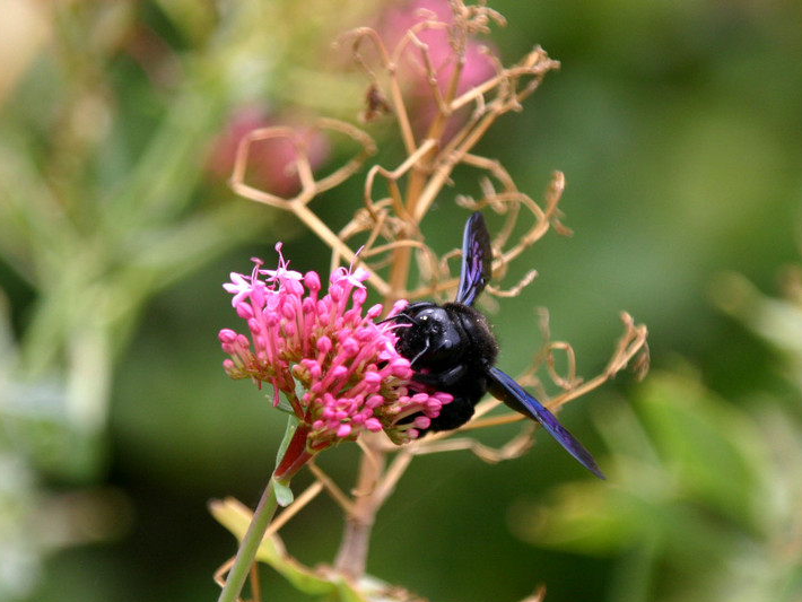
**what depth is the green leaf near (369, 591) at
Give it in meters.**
Approximately 0.280 m

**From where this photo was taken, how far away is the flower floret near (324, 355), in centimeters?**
Approximately 25.0 cm

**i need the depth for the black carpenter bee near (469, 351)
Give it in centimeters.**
Approximately 27.9 cm

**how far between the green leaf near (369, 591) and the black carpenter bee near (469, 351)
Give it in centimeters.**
Approximately 4.1 cm

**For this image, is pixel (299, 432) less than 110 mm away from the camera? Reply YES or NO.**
NO

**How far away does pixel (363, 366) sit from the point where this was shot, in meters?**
Approximately 0.253 m

